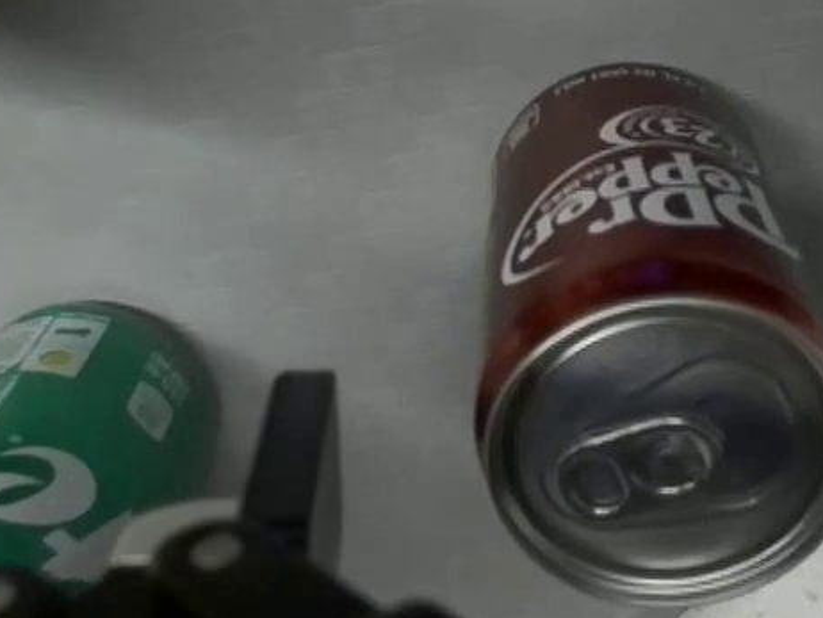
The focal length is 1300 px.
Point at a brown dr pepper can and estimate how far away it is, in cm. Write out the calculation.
Pixel: (665, 396)
Endpoints: (478, 393), (801, 285)
Size in the image = sqrt((801 - 478)**2 + (393 - 285)**2) = 341 px
Real size ~ 4.9 cm
Distance from the camera = focal length * real size / size in the image = 1300 * 4.9 / 341 = 18.7 cm
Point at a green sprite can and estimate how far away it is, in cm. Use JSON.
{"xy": [63, 446], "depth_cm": 24.8}
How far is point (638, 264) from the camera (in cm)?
18.4
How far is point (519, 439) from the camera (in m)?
0.19
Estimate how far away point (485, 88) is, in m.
0.28
